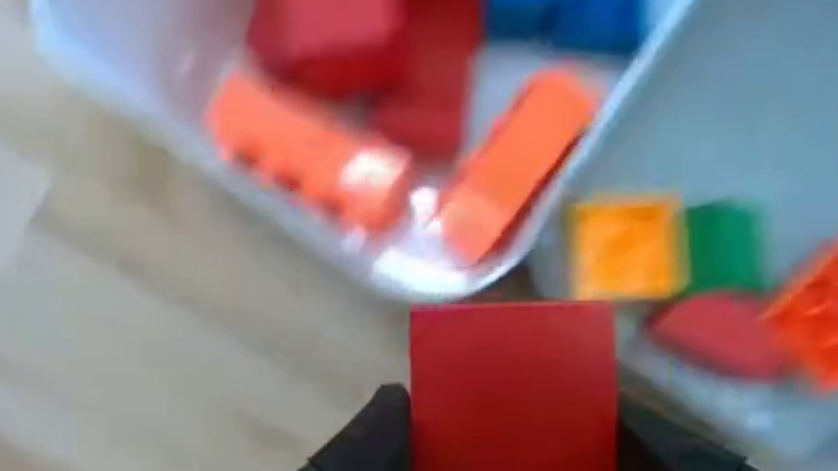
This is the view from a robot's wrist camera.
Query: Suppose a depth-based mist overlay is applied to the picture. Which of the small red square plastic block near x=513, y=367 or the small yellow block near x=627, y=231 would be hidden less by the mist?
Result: the small red square plastic block
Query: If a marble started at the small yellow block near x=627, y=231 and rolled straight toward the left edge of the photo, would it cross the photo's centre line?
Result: yes
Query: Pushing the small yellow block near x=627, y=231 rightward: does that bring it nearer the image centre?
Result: no
